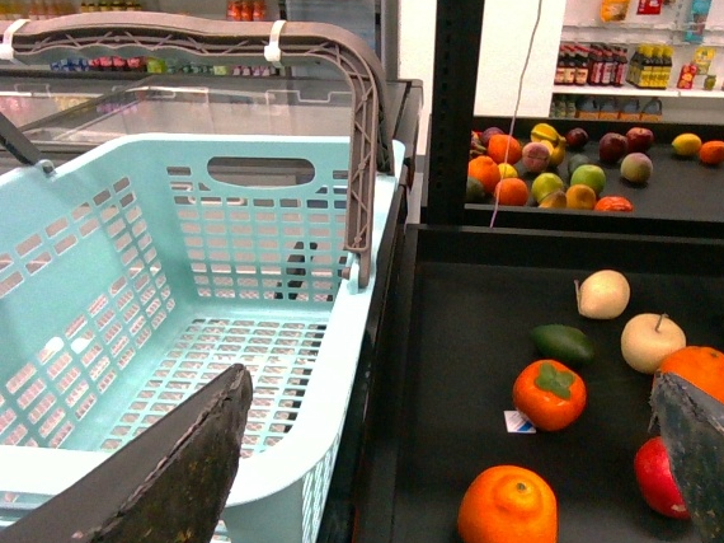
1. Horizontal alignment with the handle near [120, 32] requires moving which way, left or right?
Left, I think.
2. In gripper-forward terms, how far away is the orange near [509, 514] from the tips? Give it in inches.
About 8.0 inches along the axis.
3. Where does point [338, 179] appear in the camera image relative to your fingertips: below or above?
Point [338, 179] appears above the fingertips in the camera image.
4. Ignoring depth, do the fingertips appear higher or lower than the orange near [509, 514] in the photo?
The fingertips are higher in the photo.
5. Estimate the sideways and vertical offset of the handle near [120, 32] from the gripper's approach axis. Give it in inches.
You'd move 6.4 inches to the left and 1.9 inches up.
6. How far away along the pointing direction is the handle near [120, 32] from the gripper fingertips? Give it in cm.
That'd be 22.2 centimeters.
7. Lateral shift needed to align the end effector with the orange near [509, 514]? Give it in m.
Estimate: 0.084 meters to the right.
